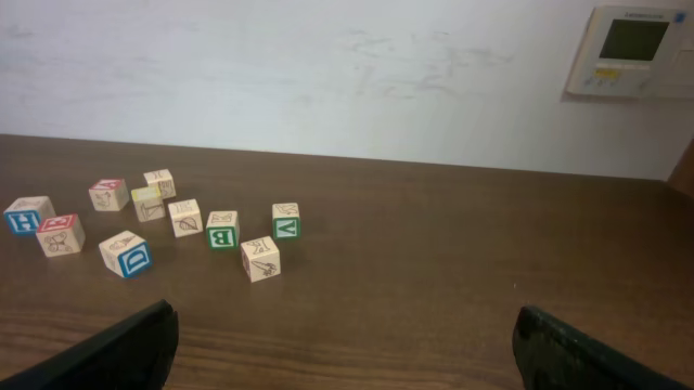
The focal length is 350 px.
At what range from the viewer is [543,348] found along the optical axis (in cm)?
8.1

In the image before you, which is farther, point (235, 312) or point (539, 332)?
point (235, 312)

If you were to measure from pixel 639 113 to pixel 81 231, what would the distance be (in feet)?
2.663

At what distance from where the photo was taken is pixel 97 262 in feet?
1.169

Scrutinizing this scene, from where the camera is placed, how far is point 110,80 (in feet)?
1.898

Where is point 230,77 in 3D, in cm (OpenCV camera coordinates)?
(-18.4, -18.9, 56.9)

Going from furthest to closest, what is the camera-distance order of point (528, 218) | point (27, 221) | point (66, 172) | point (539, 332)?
point (66, 172) → point (528, 218) → point (27, 221) → point (539, 332)

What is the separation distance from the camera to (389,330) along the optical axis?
304mm

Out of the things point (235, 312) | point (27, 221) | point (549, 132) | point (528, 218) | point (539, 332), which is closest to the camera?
point (539, 332)

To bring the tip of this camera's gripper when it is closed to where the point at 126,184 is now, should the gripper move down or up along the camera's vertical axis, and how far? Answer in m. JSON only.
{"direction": "up", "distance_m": 0.048}

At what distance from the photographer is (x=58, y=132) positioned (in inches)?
24.67

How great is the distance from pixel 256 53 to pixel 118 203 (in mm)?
295

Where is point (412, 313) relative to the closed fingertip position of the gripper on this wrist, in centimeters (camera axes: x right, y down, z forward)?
(6.3, 7.5, 22.8)

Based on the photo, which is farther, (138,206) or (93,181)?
(93,181)

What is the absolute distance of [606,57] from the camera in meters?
0.525

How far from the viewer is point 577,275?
384 millimetres

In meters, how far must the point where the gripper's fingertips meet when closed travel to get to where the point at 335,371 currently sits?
0.201

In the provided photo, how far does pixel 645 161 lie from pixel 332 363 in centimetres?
66.5

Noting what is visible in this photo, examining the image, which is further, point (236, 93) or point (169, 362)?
point (236, 93)

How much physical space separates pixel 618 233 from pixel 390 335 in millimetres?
373

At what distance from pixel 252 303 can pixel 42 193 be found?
0.364 metres

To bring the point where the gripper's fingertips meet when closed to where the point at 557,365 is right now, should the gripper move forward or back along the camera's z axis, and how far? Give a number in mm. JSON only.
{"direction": "back", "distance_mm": 19}

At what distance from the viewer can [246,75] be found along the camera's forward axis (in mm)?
566

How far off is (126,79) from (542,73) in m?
0.672

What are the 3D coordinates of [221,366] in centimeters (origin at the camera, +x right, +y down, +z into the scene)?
(-9.3, 13.1, 26.6)

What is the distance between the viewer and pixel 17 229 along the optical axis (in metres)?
0.384

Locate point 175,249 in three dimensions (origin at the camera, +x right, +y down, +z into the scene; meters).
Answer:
(-0.184, 0.061, 0.382)
